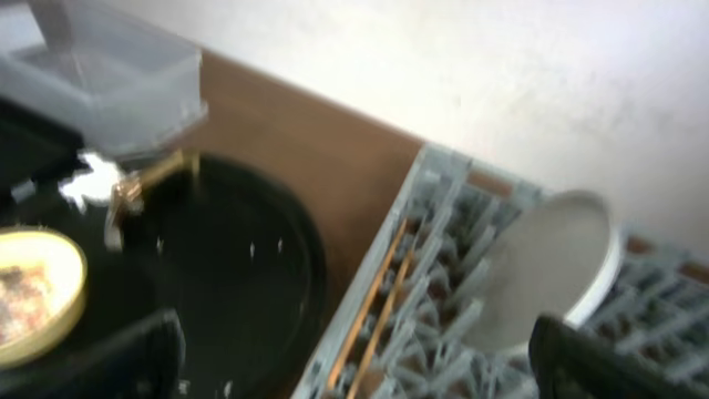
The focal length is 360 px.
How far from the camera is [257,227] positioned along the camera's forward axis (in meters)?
0.47

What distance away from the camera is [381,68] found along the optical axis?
646mm

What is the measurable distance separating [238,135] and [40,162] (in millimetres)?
263

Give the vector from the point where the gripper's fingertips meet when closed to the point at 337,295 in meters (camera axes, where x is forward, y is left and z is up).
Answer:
(0.329, 0.016, -0.079)

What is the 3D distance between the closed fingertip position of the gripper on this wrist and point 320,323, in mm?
304

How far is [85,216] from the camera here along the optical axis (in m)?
0.43

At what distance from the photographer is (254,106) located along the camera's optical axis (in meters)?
0.66

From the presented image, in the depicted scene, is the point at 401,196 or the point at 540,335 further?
the point at 401,196

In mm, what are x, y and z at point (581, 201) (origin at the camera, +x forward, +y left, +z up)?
(361, -232, -3)

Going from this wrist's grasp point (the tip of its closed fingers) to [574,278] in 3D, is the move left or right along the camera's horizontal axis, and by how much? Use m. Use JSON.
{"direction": "right", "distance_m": 0.203}

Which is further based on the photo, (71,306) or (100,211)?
(100,211)

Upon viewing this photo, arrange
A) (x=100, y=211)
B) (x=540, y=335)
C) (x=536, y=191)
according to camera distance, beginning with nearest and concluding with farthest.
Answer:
(x=540, y=335) → (x=100, y=211) → (x=536, y=191)

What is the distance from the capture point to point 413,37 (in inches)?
23.30

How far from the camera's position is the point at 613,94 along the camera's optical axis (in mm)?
519

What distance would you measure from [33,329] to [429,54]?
2.015 feet

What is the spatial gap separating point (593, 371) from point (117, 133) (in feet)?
1.82

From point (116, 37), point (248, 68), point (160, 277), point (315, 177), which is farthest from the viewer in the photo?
point (248, 68)

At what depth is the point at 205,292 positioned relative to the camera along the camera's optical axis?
391mm

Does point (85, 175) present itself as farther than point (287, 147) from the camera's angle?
No

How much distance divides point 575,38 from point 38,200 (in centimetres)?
72.3

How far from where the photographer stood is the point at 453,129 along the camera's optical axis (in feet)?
2.15

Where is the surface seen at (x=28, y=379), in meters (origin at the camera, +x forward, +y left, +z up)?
(0.303, 0.274, -0.154)

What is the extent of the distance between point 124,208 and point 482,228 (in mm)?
452

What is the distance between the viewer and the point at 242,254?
1.421 feet

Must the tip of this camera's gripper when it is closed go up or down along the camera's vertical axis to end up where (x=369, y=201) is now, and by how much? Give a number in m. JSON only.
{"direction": "up", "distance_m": 0.031}

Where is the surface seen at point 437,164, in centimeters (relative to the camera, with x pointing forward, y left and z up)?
(50.7, -12.1, 4.7)

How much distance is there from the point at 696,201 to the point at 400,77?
0.51m
